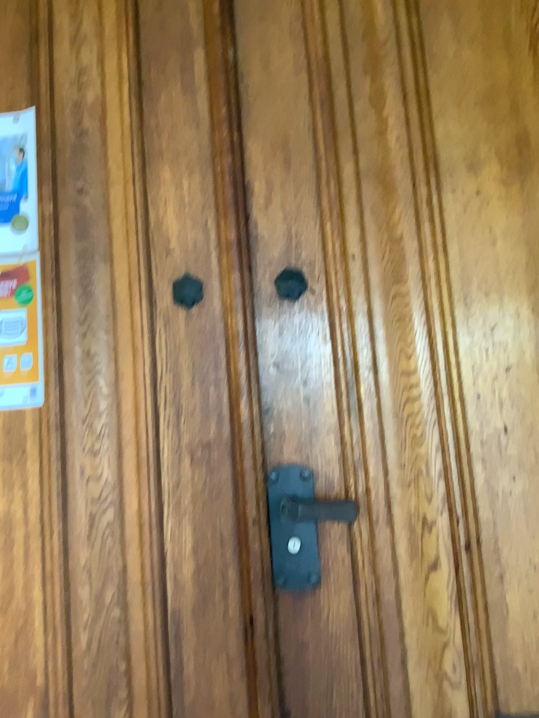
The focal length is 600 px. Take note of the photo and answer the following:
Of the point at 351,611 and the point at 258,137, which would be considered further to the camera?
the point at 258,137

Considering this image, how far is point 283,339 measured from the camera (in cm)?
114

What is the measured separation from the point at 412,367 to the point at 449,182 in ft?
1.20

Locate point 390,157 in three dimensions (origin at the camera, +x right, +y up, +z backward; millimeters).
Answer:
(237, 377, -1158)

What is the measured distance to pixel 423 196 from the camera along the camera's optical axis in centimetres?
113

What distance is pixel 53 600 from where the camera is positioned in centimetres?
110

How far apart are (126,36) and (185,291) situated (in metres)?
0.56

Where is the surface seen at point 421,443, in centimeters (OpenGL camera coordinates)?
(28, -17, -108)

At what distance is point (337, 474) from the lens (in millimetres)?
1101

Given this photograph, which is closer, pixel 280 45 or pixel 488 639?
pixel 488 639

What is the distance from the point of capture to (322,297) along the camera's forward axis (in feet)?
3.74

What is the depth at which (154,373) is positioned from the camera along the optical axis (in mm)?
1152

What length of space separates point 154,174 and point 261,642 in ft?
3.00

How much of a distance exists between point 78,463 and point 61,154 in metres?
0.62

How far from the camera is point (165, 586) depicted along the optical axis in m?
1.10

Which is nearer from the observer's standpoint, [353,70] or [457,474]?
[457,474]

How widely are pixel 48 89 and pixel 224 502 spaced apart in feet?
2.97

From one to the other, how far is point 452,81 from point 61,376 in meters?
0.95

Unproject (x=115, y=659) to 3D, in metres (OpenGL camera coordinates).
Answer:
(-0.28, -0.57, -1.10)

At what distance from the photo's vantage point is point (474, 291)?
1114mm

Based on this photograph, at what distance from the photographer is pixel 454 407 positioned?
3.54 feet
